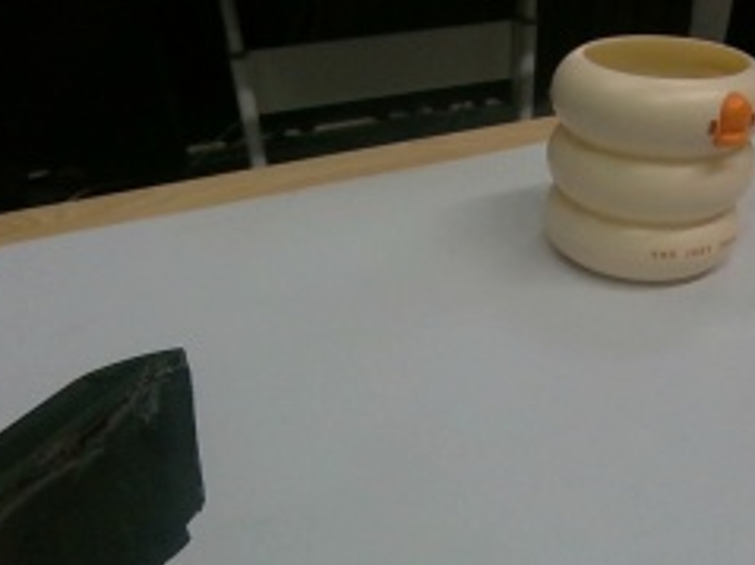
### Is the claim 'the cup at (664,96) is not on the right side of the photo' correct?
no

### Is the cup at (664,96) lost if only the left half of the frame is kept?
yes

